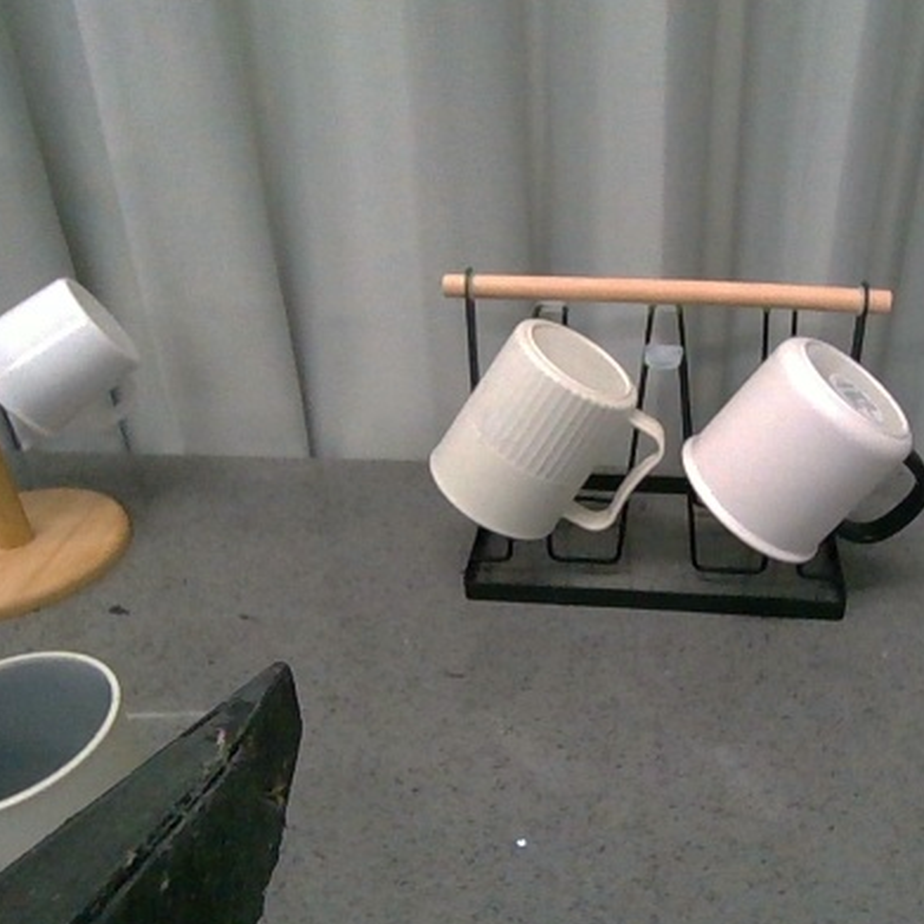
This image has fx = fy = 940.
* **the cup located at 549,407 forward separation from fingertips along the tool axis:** 35.3 cm
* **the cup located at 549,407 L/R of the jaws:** left
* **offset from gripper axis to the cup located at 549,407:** left by 3.0 cm and down by 13.8 cm
